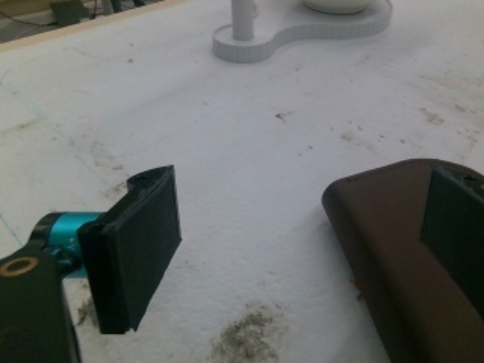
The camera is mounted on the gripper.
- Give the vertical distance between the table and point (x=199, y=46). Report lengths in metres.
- 0.000 m.
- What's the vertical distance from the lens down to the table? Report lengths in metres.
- 0.139 m.
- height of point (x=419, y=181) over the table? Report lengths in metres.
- 0.026 m.
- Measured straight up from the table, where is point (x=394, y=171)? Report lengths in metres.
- 0.026 m.
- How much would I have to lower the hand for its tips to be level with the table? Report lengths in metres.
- 0.054 m.
